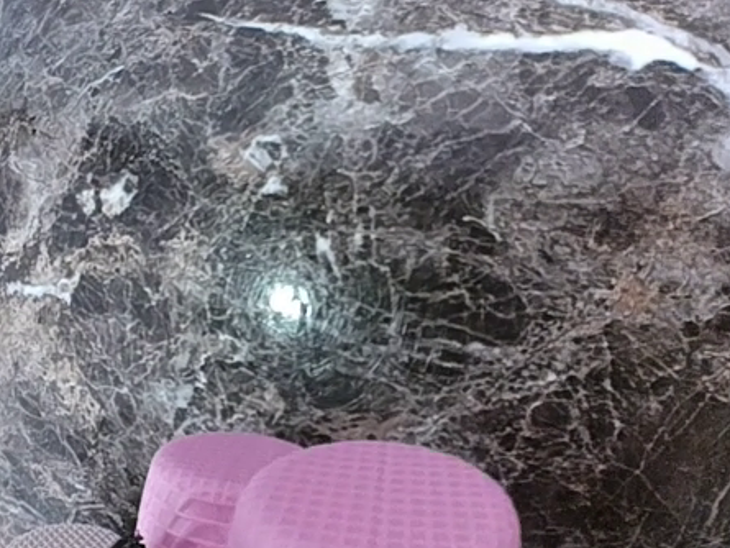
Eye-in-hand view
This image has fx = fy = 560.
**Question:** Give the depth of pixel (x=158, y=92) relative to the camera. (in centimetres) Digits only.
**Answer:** 15.5

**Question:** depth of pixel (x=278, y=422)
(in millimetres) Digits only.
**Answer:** 132

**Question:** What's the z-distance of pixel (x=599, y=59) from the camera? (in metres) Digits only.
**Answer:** 0.108

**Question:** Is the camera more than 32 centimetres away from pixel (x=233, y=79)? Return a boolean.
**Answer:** False

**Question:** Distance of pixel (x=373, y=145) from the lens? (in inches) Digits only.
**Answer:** 5.0

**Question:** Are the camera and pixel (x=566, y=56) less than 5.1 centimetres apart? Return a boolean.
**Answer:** False

